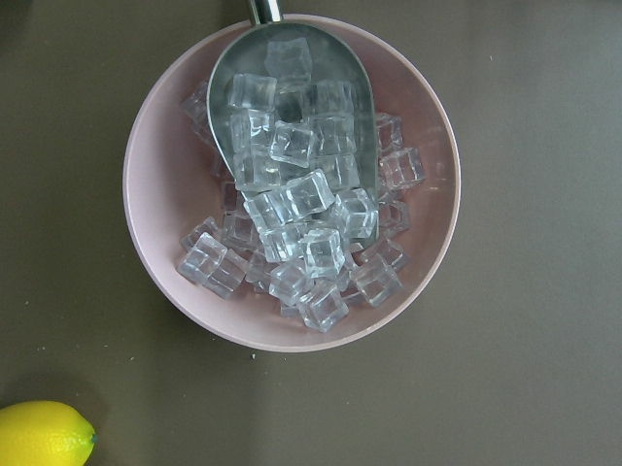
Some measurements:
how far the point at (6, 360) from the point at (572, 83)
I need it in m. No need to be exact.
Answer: approx 0.51 m
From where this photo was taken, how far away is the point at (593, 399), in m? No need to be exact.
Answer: Approximately 0.36 m.
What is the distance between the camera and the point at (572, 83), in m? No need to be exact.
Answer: Estimated at 0.36 m.
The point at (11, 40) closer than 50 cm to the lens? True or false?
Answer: True
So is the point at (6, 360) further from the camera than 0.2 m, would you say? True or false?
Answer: True
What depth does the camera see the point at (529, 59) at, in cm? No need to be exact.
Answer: I'd say 36 cm.
